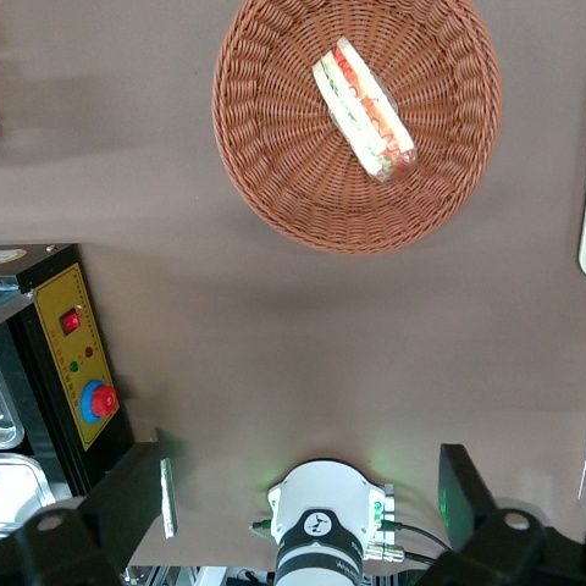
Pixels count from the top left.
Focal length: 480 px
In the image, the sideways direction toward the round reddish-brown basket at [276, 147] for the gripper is left.
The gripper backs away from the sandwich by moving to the left.
